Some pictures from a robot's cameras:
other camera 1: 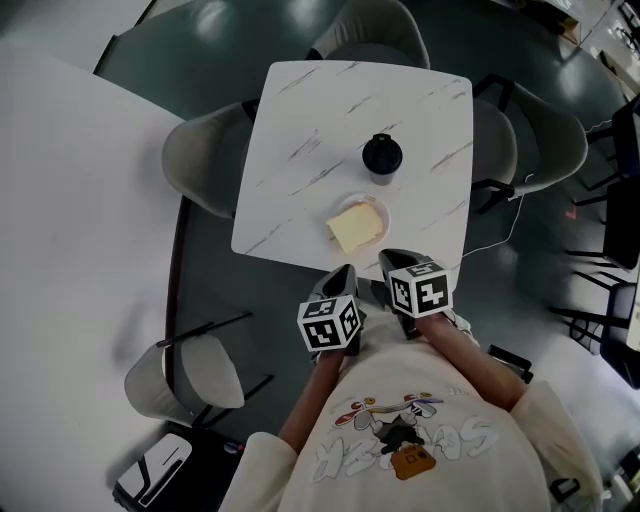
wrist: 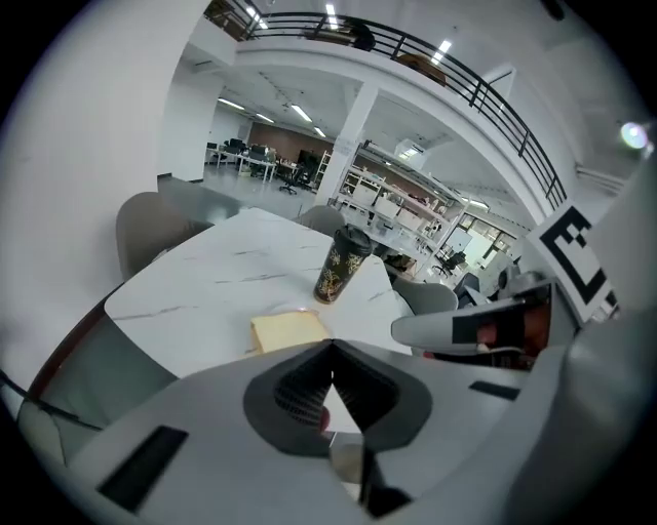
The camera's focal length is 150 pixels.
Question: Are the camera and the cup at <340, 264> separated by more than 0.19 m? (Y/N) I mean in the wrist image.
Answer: Y.

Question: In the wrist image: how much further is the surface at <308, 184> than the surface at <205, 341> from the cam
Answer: Approximately 4.940 m.

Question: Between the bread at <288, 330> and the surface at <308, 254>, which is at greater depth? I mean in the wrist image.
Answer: The surface at <308, 254>.

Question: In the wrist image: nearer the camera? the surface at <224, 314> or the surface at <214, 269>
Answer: The surface at <224, 314>.

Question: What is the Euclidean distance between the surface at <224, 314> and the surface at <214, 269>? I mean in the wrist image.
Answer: Approximately 0.138 m.

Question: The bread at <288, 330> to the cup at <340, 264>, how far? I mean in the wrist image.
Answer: Approximately 0.175 m.

